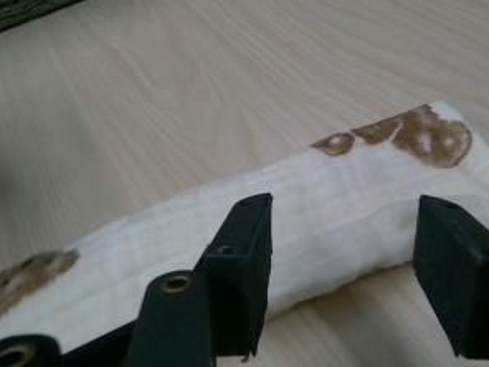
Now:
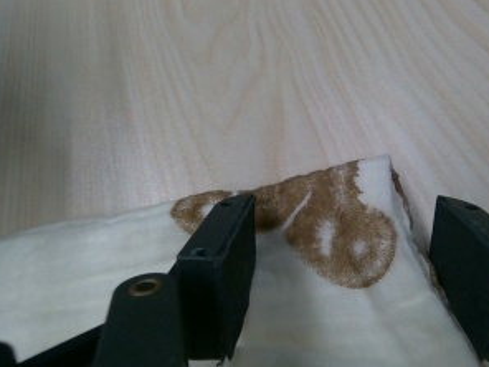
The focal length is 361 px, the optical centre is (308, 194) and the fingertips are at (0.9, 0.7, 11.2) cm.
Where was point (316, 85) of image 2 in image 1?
[264, 104]
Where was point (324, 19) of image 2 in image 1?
[255, 65]
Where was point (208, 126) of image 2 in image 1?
[198, 146]
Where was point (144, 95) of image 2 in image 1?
[142, 140]
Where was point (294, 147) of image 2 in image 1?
[263, 142]
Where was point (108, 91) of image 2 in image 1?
[113, 146]
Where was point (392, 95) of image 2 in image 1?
[316, 97]
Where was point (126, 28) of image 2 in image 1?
[111, 105]
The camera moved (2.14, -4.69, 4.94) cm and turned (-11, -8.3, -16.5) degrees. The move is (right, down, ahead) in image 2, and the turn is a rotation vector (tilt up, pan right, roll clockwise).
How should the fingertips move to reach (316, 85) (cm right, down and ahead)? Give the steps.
Same point in image 1: (264, 104)
Lens distortion: small
With the camera's turn undone = (264, 104) rotated by (11, 8.3, 16.5) degrees = (354, 25)
Parallax in y = 25 - 85 = -60 px
Pixels from centre = 25 - 194 = -169 px
Depth = (focal length · move down - pixels from centre · move ahead) / parallax = (361 · (-4.69) - (-169) · 4.94) / (-60) = (-1693.09 - (-834.86)) / (-60) = -858.23 / (-60) = 14.3 cm
Right of the camera = (x - centre x) · depth / focal length = (316 - 308) · 14.3 / 361 = 0.3 cm
Down from the camera = (y - centre y) · depth / focal length = (85 - 194) · 14.3 / 361 = -4.3 cm
From the fingertips = (right, down, depth) - fingertips = (0.3, -4.3, 14.3) - (0.9, 0.7, 11.2) = (-0.6, -5.0, 3.1) cm
Between the fingers? no
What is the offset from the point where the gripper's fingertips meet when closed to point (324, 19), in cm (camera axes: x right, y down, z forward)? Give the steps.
Same point in image 1: (255, 65)
Lens distortion: small
With the camera's turn undone = (255, 65) rotated by (11, 8.3, 16.5) degrees = (357, -22)
Parallax in y = -22 - 19 = -41 px
Pixels from centre = -22 - 194 = -216 px
Depth = (focal length · move down - pixels from centre · move ahead) / parallax = (361 · (-4.69) - (-216) · 4.94) / (-41) = (-1693.09 - (-1067.04)) / (-41) = -626.05 / (-41) = 15.3 cm
Right of the camera = (x - centre x) · depth / focal length = (324 - 308) · 15.3 / 361 = 0.7 cm
Down from the camera = (y - centre y) · depth / focal length = (19 - 194) · 15.3 / 361 = -7.4 cm
From the fingertips = (right, down, depth) - fingertips = (0.7, -7.4, 15.3) - (0.9, 0.7, 11.2) = (-0.2, -8.1, 4.1) cm
Between the fingers? no
